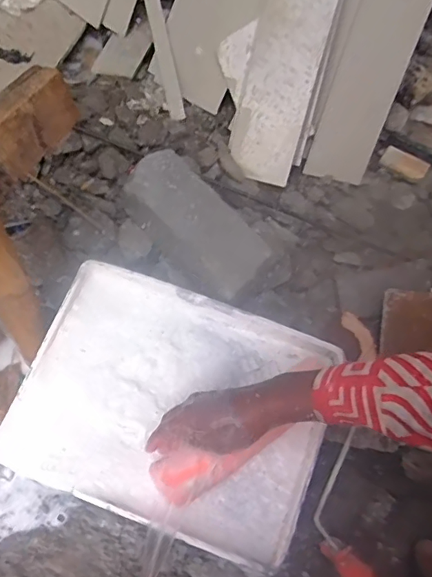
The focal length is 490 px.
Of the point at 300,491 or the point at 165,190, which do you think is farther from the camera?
the point at 165,190

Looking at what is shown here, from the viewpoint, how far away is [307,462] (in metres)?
0.574

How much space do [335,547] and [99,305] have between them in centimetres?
40.8

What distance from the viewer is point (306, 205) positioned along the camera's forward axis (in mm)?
896

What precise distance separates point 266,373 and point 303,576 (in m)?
0.250

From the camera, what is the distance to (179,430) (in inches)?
20.07

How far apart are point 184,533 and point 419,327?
46.6 cm

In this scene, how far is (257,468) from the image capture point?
0.575 meters

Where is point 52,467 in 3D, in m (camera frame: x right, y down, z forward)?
(-0.192, 0.212, 0.537)

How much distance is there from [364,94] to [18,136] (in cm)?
69.9

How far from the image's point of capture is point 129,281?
0.656 metres

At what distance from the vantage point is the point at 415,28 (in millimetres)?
938

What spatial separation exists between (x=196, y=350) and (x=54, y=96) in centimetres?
33.8

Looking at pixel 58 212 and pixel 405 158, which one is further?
pixel 405 158

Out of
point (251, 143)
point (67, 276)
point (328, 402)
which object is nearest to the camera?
point (328, 402)

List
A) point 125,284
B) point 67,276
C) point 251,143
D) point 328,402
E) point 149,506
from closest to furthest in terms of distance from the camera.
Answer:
point 328,402 < point 149,506 < point 125,284 < point 67,276 < point 251,143

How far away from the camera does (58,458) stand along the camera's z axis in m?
0.544

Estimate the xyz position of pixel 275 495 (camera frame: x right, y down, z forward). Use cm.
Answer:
(6.8, 24.3, 56.2)

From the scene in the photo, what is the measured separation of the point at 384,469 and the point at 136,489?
34.6cm

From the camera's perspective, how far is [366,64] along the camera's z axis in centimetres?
94.1

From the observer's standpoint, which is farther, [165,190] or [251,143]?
[251,143]

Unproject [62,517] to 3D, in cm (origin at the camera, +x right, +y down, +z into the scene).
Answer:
(-19.3, 28.9, 56.7)

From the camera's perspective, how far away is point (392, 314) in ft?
2.537
